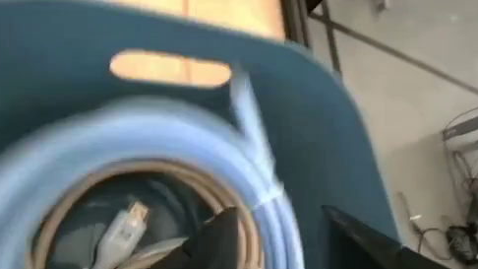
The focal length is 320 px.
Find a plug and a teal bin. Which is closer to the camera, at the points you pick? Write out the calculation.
Plug: at (123, 235), depth ≈ 17.6 cm
Teal bin: at (25, 47), depth ≈ 11.5 cm
Compare the depths: 11.5 < 17.6
Answer: teal bin
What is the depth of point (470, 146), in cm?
246.0
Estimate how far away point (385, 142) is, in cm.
191.9
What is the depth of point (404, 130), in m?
2.07
